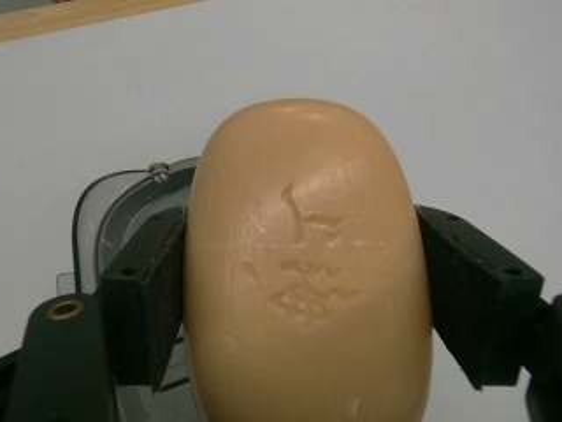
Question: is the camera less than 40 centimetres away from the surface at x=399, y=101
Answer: yep

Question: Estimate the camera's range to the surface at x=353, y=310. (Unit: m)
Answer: Approximately 0.074 metres.

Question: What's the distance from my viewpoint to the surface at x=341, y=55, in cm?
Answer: About 30.2 centimetres from the camera.

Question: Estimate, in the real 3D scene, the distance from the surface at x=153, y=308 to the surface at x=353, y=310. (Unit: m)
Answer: Looks like 0.038 metres.

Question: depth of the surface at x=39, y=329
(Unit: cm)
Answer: The surface at x=39, y=329 sits about 5.8 centimetres away.

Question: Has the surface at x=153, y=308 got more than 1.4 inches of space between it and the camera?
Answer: yep

